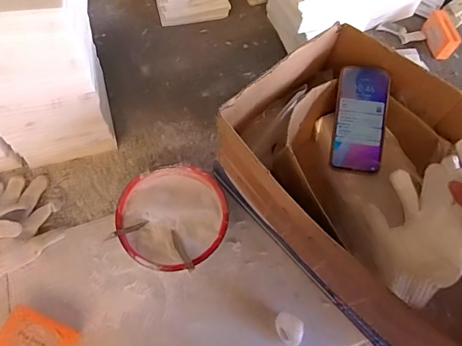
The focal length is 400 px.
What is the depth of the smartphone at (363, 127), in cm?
62.2
